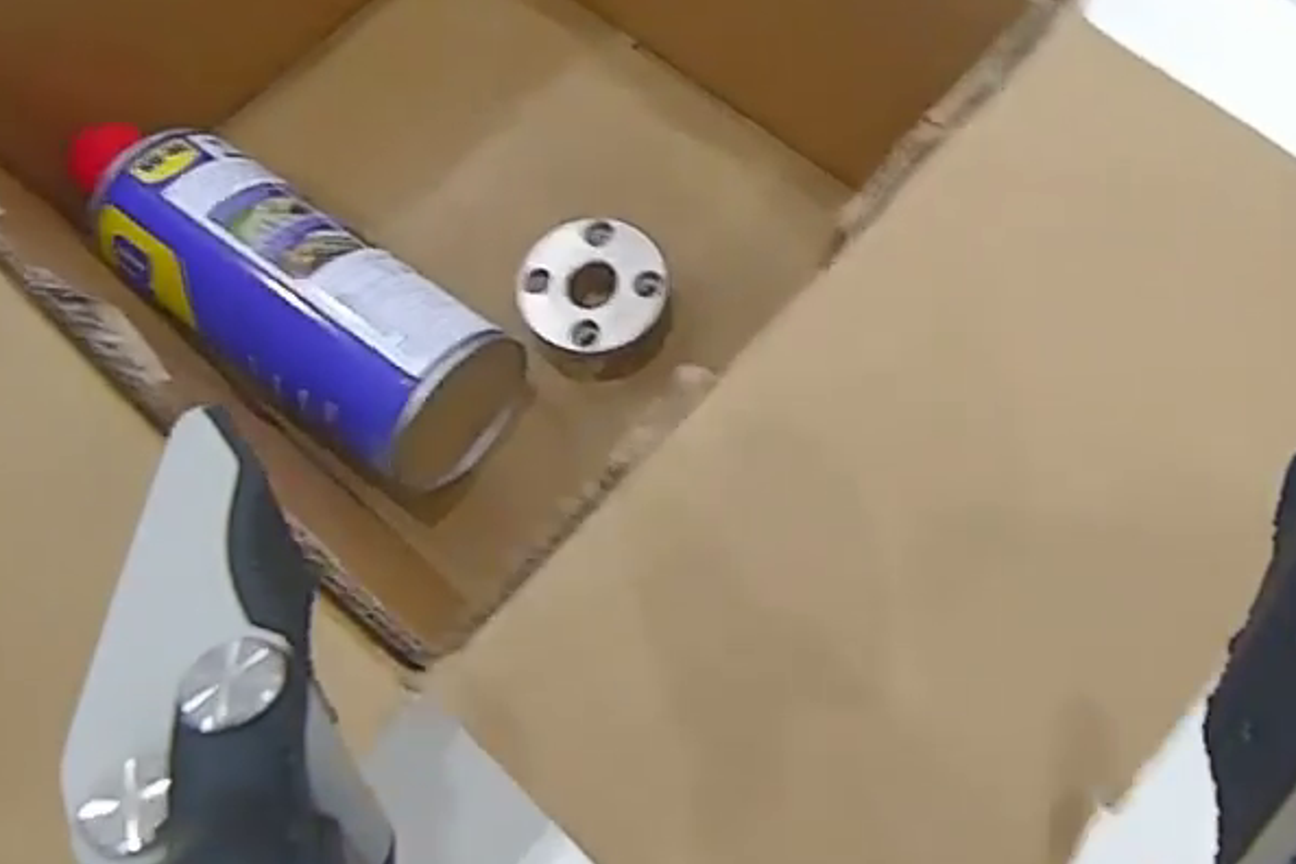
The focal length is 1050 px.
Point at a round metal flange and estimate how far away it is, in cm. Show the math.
Position in the image: (590, 284)
Edge pixels: (518, 296), (670, 296)
Size in the image = 670 − 518 = 152 px
True size ≈ 5.8 cm
Distance = focal length × true size / size in the image = 1050 × 5.8 / 152 = 40.1 cm
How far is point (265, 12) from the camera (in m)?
0.435
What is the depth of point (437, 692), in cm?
21.6
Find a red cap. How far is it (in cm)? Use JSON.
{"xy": [103, 140], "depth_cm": 39.2}
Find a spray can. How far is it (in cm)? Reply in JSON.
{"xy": [356, 341], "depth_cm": 34.3}
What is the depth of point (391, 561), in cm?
32.5
